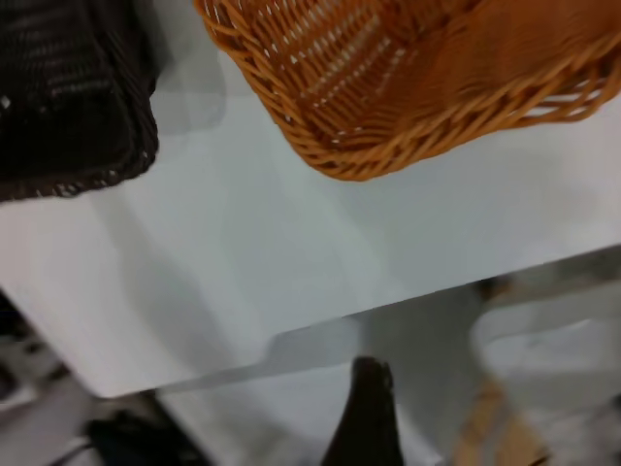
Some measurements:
Comparing the spot at pixel x=587, y=99 and the brown basket at x=408, y=87, the more distant object is the brown basket at x=408, y=87.
The 3D distance between the spot at pixel x=216, y=367 and the brown basket at x=408, y=87 comes to 437 millimetres.
The z-distance from the camera to the spot at pixel x=216, y=367 is 648 millimetres.
The spot at pixel x=356, y=83 lies at roughly 307 millimetres from the camera.
The spot at pixel x=559, y=208 has a depth from the camera of 327 millimetres.
From where the picture was taken, the spot at pixel x=159, y=291 is about 622 millimetres away.
